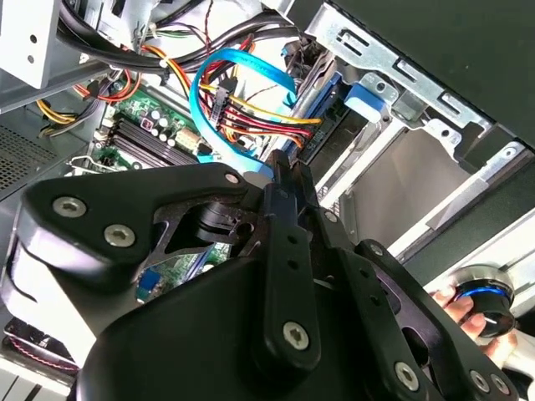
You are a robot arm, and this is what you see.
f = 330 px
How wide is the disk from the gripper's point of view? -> 1.1cm
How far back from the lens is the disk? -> 14.5cm
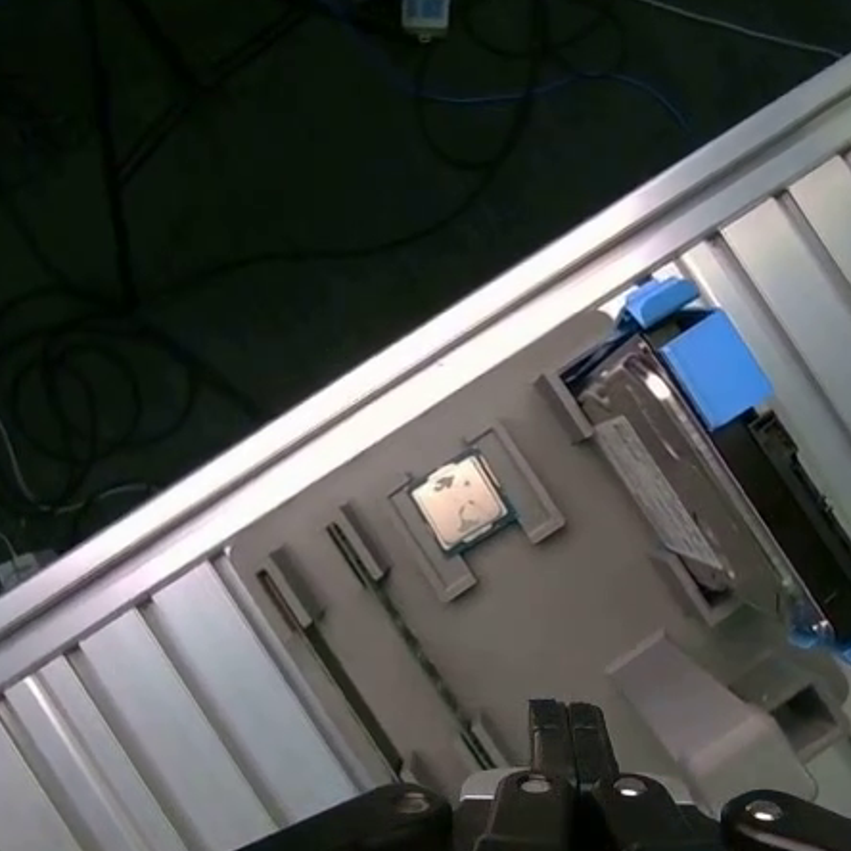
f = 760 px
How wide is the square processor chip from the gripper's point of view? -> 3.6cm
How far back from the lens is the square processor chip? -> 33.1cm
